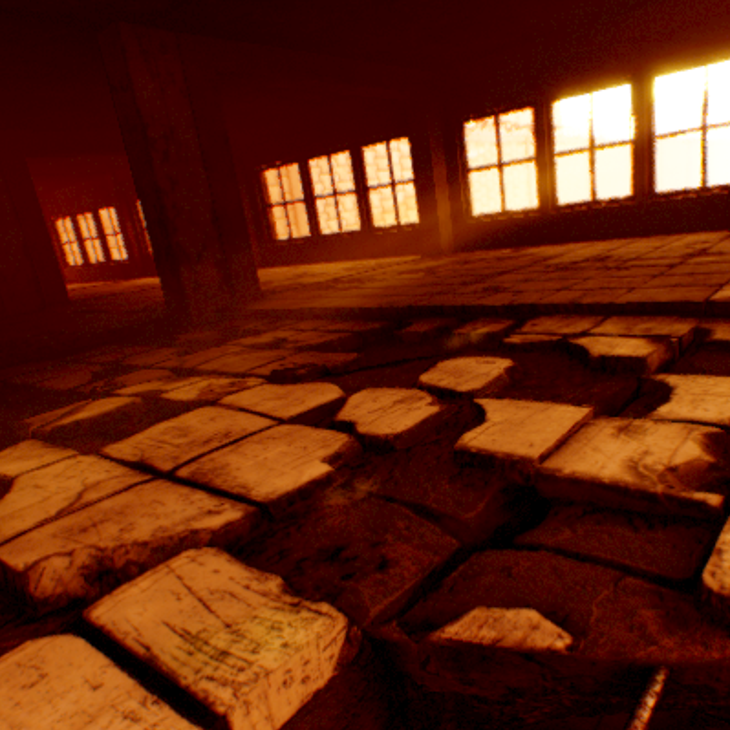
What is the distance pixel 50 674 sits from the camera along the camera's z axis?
110cm

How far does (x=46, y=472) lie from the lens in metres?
2.21

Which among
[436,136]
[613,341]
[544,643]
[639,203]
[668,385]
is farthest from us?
[436,136]

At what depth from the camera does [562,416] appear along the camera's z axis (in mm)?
2046

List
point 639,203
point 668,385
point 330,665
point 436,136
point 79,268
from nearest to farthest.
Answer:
1. point 330,665
2. point 668,385
3. point 639,203
4. point 436,136
5. point 79,268

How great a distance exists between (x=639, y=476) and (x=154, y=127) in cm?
577

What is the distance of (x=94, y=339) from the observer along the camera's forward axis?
5.80 meters

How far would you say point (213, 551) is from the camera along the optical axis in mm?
1458

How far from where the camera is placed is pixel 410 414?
7.64ft

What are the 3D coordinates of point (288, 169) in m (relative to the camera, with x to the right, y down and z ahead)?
(-6.28, -16.46, 51.88)

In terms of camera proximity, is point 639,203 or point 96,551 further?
point 639,203

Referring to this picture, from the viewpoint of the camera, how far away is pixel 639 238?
7.55 m

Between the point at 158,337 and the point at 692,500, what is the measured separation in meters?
5.67

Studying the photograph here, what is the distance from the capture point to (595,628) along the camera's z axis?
44.0 inches

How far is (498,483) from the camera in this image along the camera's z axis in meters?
1.79

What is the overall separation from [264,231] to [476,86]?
5.70 m

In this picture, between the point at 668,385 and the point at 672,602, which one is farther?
the point at 668,385

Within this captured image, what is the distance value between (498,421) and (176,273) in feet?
16.1

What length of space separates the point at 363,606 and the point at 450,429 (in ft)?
3.54

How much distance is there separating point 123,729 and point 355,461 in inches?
47.7

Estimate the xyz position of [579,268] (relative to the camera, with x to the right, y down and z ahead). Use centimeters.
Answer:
(207, -92, 553)

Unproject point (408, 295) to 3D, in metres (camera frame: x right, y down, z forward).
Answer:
(0.42, -0.62, 5.38)

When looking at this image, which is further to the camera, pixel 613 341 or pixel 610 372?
pixel 613 341
